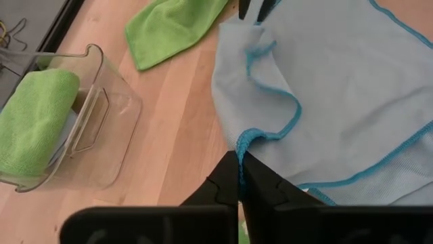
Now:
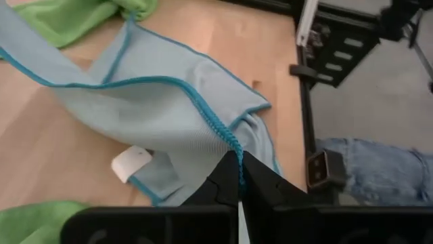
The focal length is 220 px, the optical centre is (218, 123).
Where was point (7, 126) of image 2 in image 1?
[175, 139]
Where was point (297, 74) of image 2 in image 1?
out of view
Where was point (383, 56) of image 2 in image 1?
out of view
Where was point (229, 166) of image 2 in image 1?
on the gripper
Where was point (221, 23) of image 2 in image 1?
out of view
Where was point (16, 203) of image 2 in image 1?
hidden
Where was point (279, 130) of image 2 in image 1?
out of view
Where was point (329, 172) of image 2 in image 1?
out of view
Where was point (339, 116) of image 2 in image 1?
out of view
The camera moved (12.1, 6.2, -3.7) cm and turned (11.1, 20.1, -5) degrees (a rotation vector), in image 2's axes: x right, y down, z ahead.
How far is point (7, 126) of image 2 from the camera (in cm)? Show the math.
Match in image 1: (175, 139)
Lens distortion: small
Corrected for the turn = (175, 139) rotated by (-11.1, -20.1, 5) degrees = (78, 181)
Disparity in x = 78 − 7 = 71 px
Pixels from centre = 78 − 218 = -140 px
Depth = (focal length × move right − pixels from centre × move ahead) / disparity = (220 × 12.1 − (-140) × (-3.7)) / 71 = (2662 − 518) / 71 = 2144 / 71 = 30.2 cm
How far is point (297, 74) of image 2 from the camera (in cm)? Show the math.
Match in image 1: out of view, so can't triangulate
Estimated depth ≈ 42.8 cm
